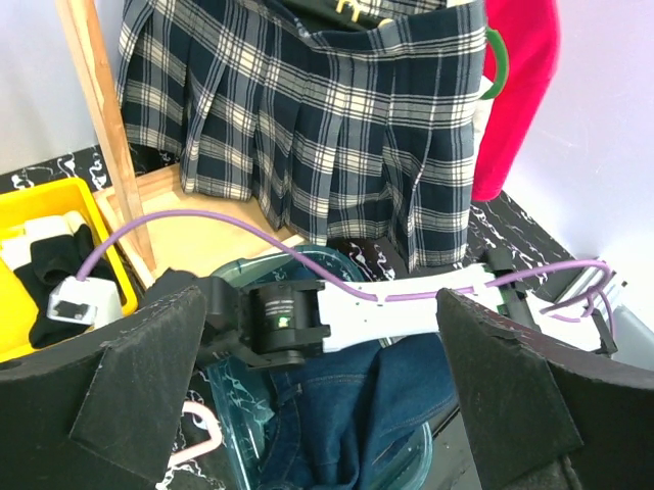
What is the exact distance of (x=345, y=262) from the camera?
65.4cm

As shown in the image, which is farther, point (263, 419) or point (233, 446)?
point (263, 419)

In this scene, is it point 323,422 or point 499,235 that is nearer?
point 323,422

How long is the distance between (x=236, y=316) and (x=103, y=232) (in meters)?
0.340

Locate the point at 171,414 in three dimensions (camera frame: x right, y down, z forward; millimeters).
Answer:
(-46, 48, 115)

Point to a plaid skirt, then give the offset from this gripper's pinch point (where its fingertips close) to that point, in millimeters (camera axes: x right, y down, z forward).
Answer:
(328, 134), offset (2, -163, 350)

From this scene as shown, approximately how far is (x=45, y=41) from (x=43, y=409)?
0.658 meters

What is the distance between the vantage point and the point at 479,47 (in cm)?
37.9

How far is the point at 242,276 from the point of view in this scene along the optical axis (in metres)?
0.589

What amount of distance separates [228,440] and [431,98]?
48.1cm

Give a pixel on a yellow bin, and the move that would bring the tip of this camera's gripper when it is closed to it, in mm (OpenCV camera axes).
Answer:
[31,203], offset (-438, -86, 434)

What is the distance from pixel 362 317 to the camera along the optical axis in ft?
1.255

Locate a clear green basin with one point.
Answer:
(234,399)

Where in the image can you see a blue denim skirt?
(347,407)

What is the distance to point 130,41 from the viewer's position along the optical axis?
1.655 feet

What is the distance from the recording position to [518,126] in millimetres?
505

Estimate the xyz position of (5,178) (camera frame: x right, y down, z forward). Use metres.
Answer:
(-0.528, -0.116, 0.645)

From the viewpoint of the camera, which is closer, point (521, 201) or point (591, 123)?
point (591, 123)

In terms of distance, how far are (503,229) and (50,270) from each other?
2.700 feet

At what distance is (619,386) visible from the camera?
6.1 cm

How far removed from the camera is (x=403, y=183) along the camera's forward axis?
551mm
